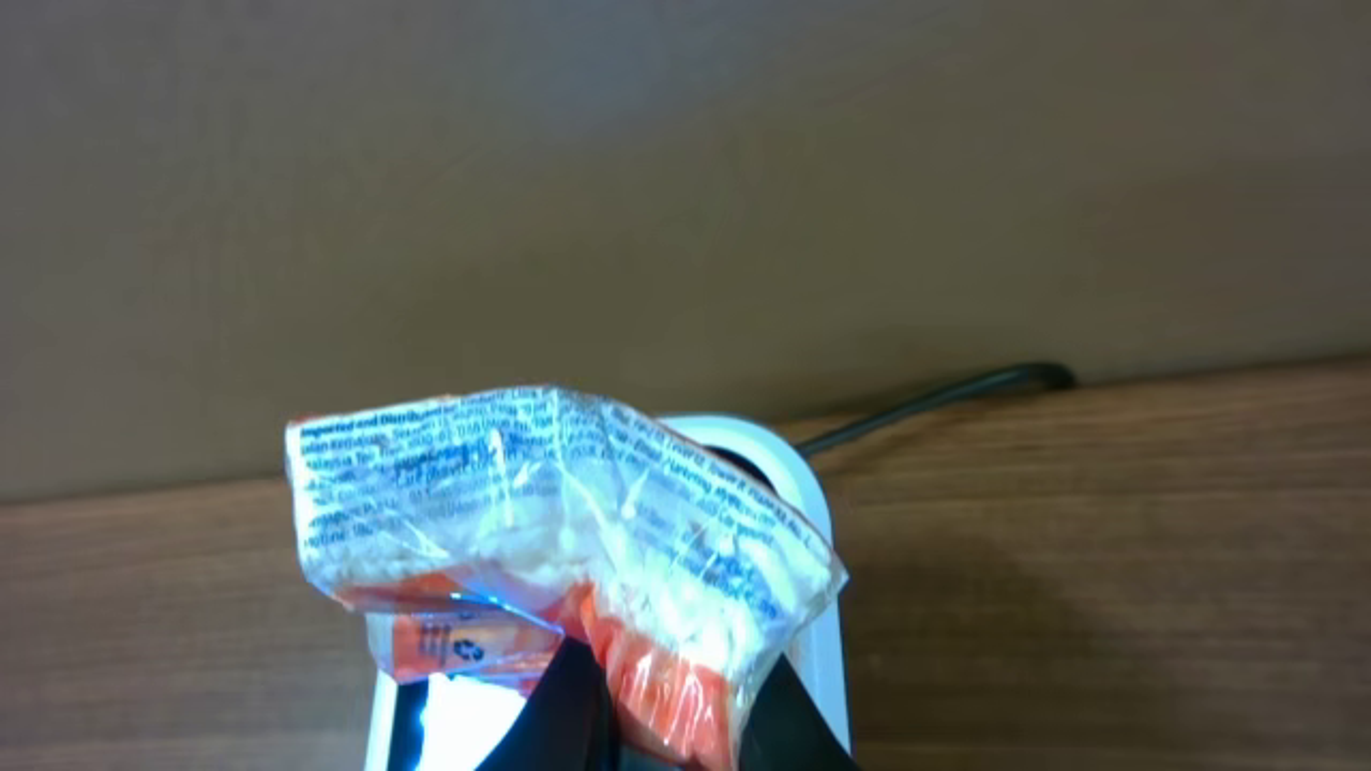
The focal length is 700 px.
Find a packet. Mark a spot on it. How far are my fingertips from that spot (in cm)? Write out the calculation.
Where the fingertips would meet: at (677, 638), depth ≈ 9.5 cm
Packet: at (517, 500), depth ≈ 8.2 cm
Ahead = object depth − fingertip depth = 8.2 − 9.5 = -1.3 cm
Right of the fingertips ≈ -1.9 cm
Down from the fingertips ≈ -2.1 cm
Distance = √(ahead² + right² + down²) = √((-1.3)² + (-1.9)² + (-2.1)²) = 3.1 cm
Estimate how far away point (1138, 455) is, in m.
0.204
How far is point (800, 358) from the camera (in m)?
0.218
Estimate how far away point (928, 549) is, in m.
0.203
